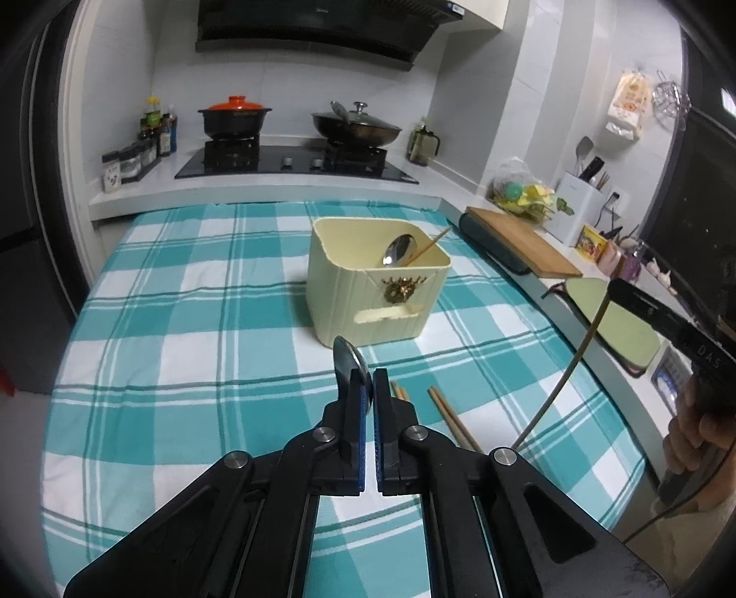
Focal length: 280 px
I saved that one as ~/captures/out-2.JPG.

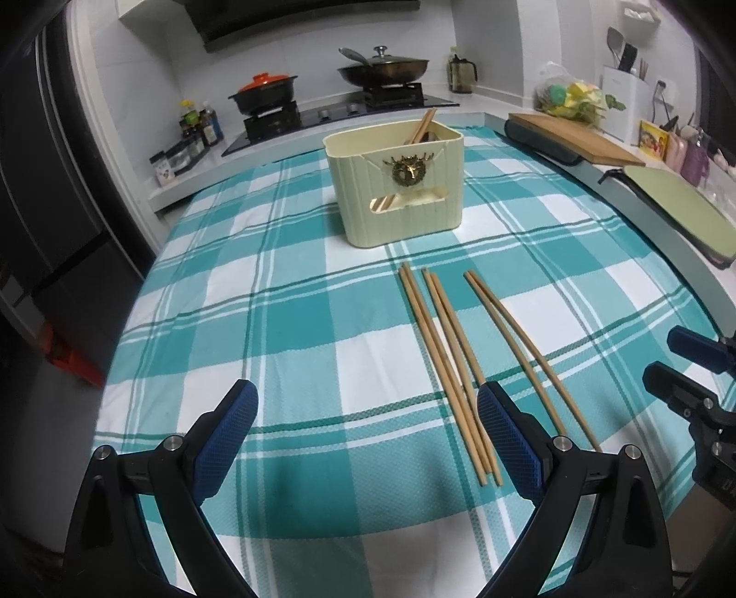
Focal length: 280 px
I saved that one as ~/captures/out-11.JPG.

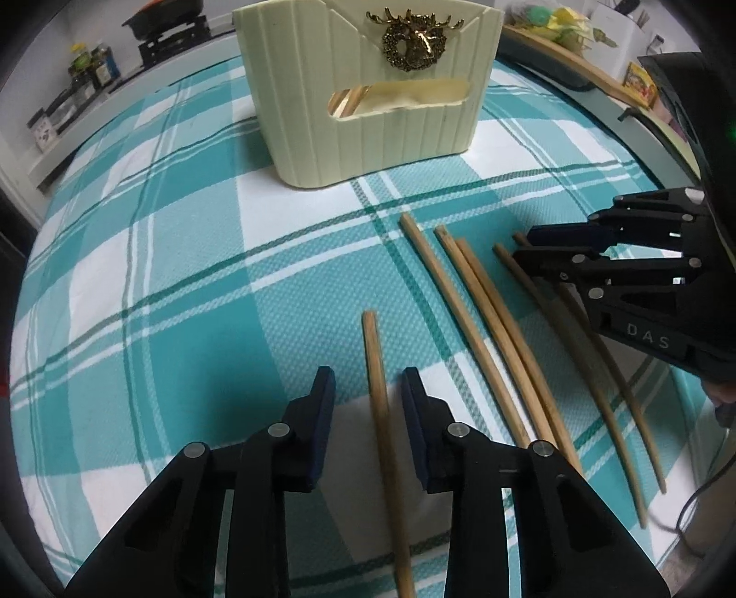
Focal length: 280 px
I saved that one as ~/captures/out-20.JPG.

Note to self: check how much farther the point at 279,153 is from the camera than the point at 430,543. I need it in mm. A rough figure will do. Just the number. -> 61
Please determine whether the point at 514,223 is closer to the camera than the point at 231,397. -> no
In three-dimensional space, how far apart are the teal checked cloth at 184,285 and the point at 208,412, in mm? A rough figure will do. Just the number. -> 76
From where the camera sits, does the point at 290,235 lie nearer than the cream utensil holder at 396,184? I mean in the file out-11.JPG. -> no
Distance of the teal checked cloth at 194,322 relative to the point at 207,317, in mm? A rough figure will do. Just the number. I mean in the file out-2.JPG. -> 22
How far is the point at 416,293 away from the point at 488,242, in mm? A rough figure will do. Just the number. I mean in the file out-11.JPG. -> 131
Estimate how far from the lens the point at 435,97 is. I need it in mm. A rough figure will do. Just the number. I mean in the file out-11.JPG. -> 820
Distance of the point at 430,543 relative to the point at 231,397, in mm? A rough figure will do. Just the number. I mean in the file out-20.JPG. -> 115
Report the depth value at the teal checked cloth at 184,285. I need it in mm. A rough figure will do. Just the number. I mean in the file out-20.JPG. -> 144
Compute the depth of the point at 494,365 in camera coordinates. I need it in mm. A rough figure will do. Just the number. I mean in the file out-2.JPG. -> 394
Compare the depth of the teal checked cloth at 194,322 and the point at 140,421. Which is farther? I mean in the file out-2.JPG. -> teal checked cloth at 194,322
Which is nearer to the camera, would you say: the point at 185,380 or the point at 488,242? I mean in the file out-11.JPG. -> point at 185,380
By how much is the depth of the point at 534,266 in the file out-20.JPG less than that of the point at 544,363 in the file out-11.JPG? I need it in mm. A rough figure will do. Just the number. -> 73
